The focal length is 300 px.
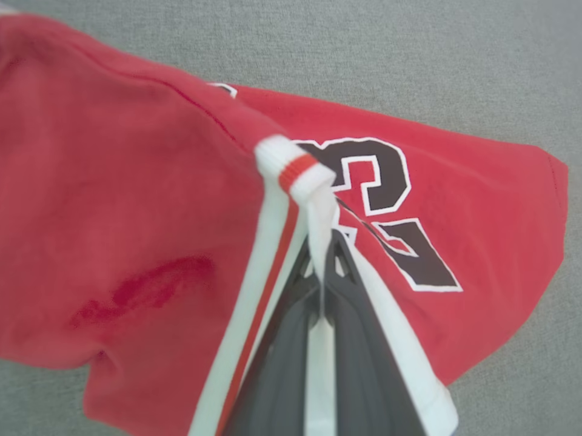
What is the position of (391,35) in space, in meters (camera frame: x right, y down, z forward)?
(0.077, -0.139, 0.217)

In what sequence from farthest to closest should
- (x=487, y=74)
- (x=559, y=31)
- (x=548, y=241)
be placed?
(x=559, y=31), (x=487, y=74), (x=548, y=241)

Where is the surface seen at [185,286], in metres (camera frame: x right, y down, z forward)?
(-0.054, 0.035, 0.153)

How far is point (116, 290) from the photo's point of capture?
0.485 ft

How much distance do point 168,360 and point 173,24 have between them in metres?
0.188

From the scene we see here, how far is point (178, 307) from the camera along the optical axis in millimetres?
150

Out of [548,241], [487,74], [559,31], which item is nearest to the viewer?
[548,241]

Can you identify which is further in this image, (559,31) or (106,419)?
(559,31)

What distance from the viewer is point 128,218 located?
15.2 centimetres

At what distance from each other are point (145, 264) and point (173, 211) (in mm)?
30

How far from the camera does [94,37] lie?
0.168 meters

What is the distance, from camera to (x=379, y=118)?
0.614 feet

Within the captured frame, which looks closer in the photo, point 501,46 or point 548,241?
point 548,241

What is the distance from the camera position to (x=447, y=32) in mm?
232

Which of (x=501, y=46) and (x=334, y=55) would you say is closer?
(x=334, y=55)

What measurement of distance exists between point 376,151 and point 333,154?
28 mm

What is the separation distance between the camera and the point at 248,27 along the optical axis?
0.192 meters

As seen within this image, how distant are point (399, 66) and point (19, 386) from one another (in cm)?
28.1

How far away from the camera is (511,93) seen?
0.228m

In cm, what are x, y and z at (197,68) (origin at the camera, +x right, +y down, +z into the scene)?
(-5.4, -8.6, 17.5)

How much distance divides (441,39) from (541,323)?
235 mm

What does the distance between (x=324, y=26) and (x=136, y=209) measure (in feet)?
0.568

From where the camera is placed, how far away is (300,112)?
17.9 centimetres
